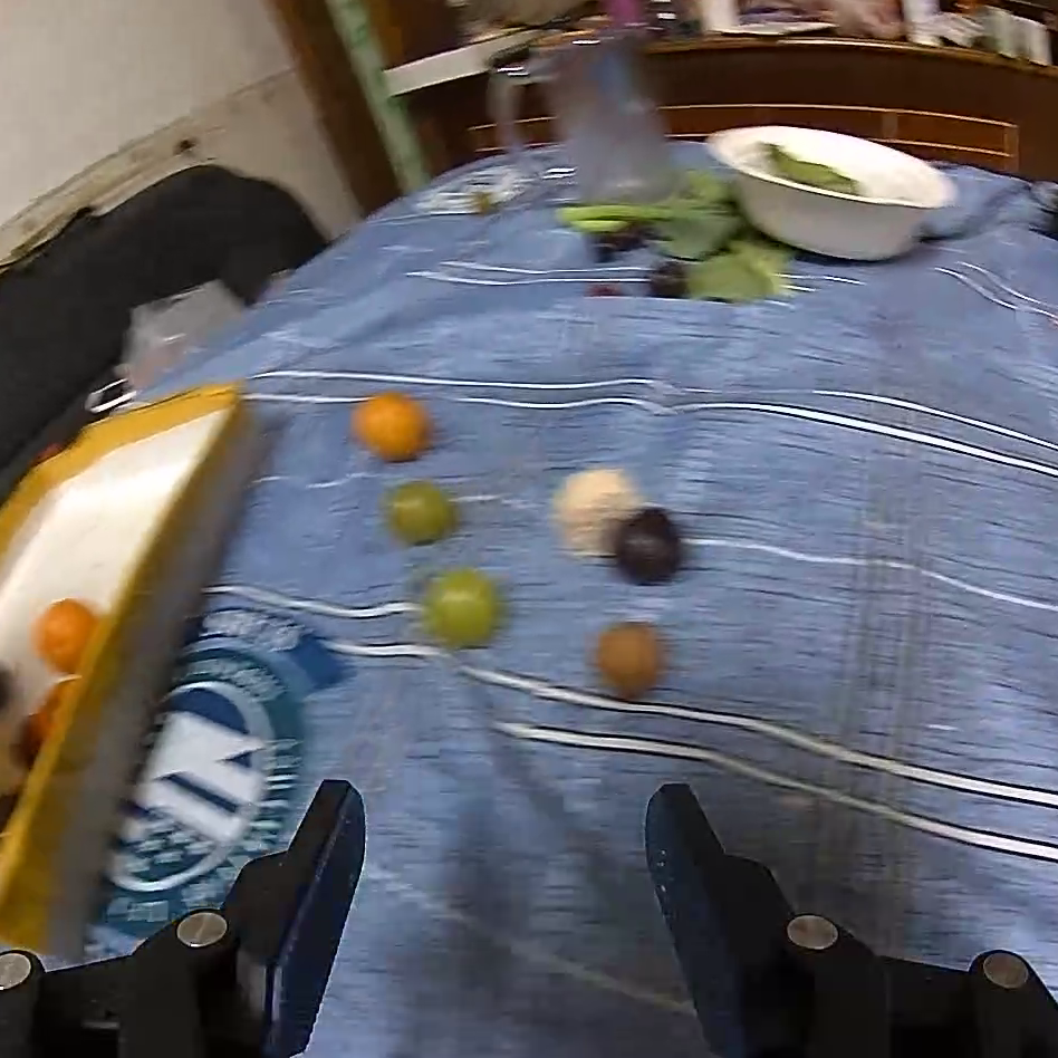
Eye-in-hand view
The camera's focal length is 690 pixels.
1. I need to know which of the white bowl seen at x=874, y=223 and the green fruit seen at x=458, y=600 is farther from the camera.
The white bowl.
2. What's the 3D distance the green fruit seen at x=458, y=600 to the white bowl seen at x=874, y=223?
313 mm.
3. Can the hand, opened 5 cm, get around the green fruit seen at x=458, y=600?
Yes.
